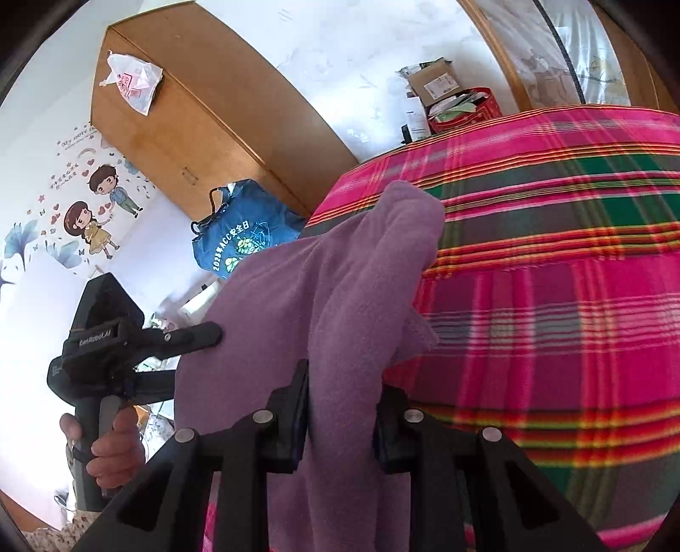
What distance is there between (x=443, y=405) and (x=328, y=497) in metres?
0.093

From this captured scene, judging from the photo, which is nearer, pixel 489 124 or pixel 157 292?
pixel 489 124

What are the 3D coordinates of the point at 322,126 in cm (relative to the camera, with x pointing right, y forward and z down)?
(-7.8, 114.2, -89.4)

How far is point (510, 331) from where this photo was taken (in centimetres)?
13.4

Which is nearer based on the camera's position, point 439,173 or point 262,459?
point 262,459

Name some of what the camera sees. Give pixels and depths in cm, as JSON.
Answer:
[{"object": "wooden wardrobe", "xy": [204, 128], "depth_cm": 77.1}, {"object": "blue bag", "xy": [242, 238], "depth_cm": 66.5}, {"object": "plaid blanket", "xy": [553, 319], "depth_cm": 11.7}]

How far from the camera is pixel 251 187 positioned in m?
0.678

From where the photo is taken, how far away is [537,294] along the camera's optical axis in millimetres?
132

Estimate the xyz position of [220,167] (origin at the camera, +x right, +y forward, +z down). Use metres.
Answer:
(-0.504, 0.939, -0.565)

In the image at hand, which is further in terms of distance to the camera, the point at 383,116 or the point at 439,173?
the point at 383,116

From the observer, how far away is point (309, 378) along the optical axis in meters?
0.100

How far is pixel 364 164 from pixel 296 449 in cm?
50.4

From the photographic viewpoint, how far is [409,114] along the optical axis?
86.7cm

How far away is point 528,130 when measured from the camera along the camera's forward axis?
219 mm

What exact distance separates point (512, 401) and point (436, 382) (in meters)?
0.051

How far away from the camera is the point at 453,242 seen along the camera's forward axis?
20.6 centimetres

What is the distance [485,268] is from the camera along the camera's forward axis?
171 millimetres

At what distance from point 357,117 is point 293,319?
1.331 meters
